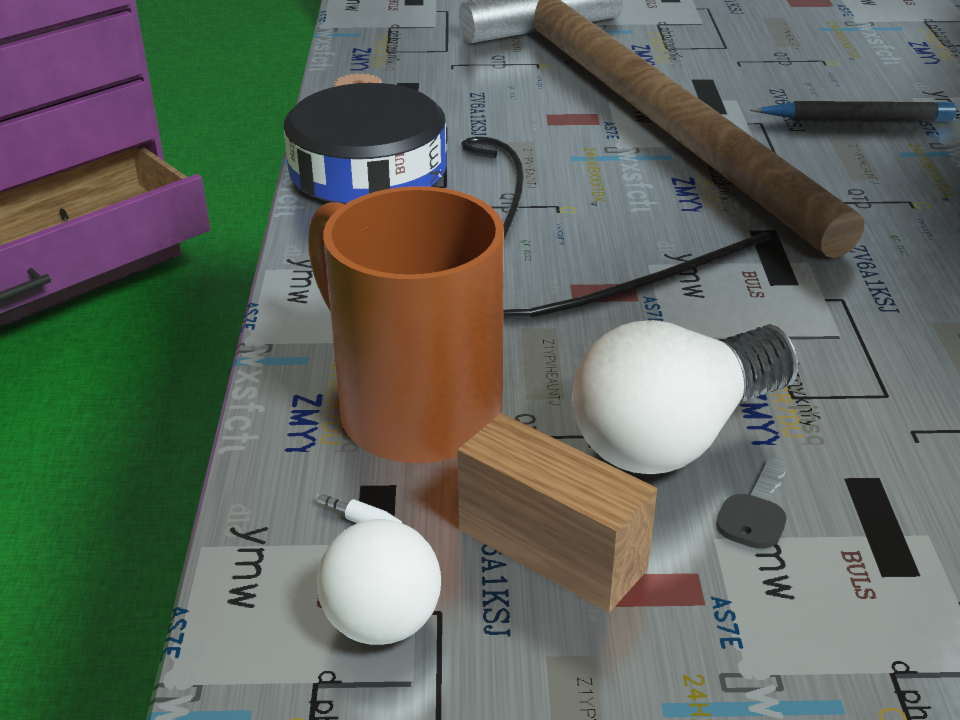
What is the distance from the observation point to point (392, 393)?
0.443 metres

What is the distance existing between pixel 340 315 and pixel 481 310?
0.170 ft

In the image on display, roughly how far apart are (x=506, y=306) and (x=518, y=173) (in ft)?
0.395

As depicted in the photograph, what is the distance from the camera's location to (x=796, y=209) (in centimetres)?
58.1

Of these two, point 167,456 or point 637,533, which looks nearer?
point 637,533

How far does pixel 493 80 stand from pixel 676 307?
26.4 cm

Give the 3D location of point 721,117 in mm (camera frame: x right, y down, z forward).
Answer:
(130, -130, 646)

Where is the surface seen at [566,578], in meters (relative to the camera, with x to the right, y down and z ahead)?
(0.029, 0.074, 0.407)

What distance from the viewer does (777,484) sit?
1.473 feet

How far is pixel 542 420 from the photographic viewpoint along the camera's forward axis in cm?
48.3

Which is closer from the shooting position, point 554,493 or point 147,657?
point 554,493

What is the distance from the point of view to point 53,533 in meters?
1.320

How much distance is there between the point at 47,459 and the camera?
1.418 metres

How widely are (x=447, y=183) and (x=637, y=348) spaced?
0.798 ft

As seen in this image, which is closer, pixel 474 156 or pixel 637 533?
pixel 637 533

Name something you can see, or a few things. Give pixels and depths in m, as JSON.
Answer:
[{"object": "plug", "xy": [355, 509], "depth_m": 0.432}, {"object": "ball", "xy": [378, 581], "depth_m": 0.367}]

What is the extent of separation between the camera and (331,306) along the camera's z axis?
44.6 centimetres

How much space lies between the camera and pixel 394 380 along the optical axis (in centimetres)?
43.9
